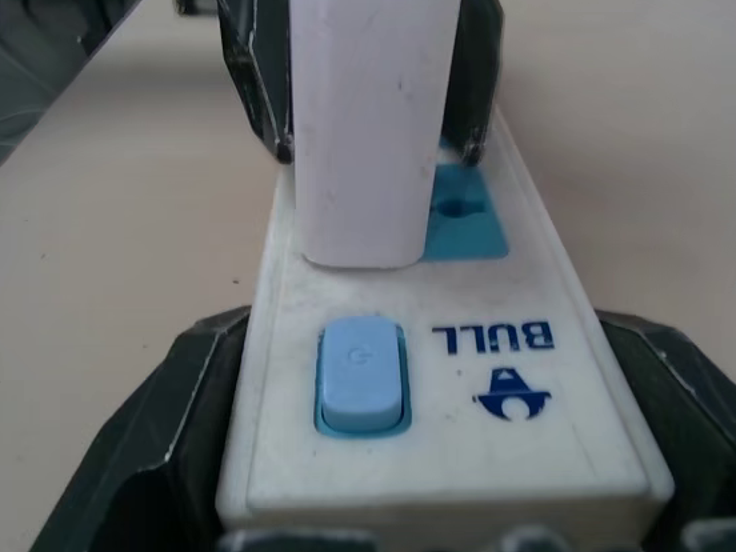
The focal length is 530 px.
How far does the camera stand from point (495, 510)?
0.064m

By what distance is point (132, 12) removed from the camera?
1.019 feet

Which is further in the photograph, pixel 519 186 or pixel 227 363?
pixel 519 186

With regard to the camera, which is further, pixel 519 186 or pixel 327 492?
pixel 519 186

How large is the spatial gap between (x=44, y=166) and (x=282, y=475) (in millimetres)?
186

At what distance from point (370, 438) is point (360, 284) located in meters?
0.028

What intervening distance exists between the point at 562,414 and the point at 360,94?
5.2 centimetres

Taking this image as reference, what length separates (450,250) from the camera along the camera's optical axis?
96 mm

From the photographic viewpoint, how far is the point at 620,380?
0.244 feet

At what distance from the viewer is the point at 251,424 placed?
69 millimetres

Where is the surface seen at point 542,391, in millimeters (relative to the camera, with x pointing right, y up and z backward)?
(24, -16, -73)

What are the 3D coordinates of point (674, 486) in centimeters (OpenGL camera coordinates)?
(3.8, -2.6, -6.5)

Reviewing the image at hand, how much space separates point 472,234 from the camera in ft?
0.325

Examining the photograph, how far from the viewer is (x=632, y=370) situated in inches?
3.09

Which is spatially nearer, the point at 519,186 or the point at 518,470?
the point at 518,470

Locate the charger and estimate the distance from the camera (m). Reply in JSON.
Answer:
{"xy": [374, 99], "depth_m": 0.074}

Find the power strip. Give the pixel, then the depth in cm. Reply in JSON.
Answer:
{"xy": [447, 394], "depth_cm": 7.4}

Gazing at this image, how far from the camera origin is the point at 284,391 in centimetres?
7.3

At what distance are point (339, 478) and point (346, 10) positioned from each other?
5.9 cm
